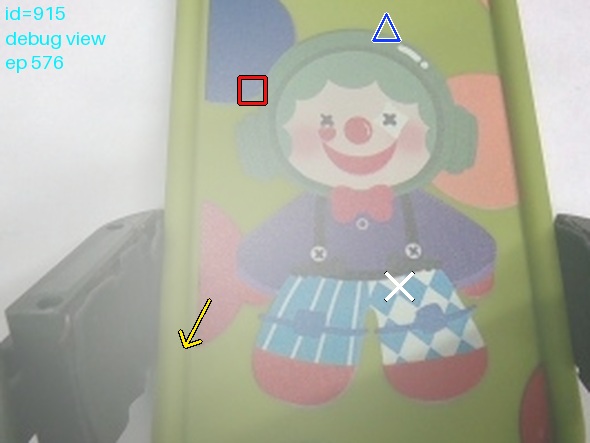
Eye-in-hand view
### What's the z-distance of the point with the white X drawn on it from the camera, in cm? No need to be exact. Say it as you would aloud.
eight centimetres

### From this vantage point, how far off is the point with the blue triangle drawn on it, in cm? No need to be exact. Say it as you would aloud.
ten centimetres

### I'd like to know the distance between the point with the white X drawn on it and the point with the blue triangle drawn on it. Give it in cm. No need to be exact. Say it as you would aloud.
five centimetres

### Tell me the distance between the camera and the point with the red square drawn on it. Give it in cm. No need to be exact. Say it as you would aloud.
ten centimetres

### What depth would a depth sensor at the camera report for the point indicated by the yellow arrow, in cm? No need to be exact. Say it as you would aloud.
eight centimetres

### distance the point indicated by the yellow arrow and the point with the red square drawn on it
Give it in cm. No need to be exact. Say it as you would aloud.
five centimetres

